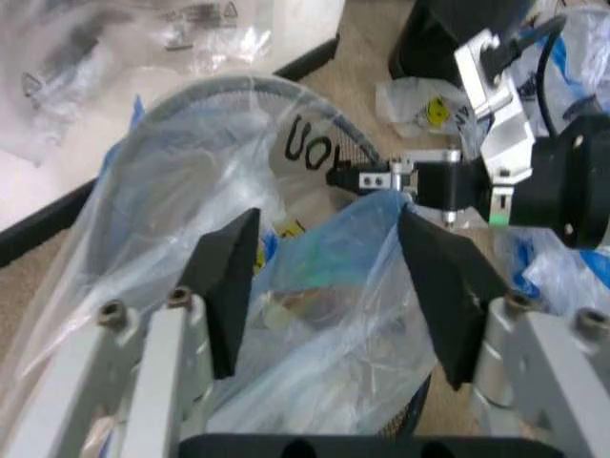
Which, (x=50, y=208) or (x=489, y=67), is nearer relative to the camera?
(x=489, y=67)

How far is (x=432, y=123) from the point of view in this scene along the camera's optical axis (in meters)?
0.768

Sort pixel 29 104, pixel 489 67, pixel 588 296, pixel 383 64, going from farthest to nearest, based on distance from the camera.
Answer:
1. pixel 383 64
2. pixel 588 296
3. pixel 29 104
4. pixel 489 67

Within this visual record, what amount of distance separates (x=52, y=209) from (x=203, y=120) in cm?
40.5

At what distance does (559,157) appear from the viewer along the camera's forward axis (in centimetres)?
20.0

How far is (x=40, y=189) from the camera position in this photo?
439 mm

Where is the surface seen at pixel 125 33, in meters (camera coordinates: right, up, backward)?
(-0.223, 0.183, -0.381)

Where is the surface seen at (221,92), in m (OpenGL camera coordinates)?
(-0.062, 0.077, -0.229)

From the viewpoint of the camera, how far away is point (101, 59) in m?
0.379

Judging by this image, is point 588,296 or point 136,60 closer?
point 136,60

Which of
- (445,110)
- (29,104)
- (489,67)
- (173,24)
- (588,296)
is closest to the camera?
(489,67)

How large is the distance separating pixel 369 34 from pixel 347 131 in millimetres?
769

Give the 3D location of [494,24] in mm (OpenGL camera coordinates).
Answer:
(407, 333, -663)

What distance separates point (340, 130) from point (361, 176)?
3.7cm

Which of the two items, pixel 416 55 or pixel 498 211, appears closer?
pixel 498 211

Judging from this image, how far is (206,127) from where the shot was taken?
222mm

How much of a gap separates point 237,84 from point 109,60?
0.855ft

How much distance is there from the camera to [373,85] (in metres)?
0.850

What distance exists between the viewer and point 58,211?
478 mm

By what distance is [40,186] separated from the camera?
437 millimetres

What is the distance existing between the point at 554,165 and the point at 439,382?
1.475ft

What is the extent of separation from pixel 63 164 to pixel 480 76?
20.54 inches

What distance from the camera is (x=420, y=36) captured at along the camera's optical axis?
0.767 metres
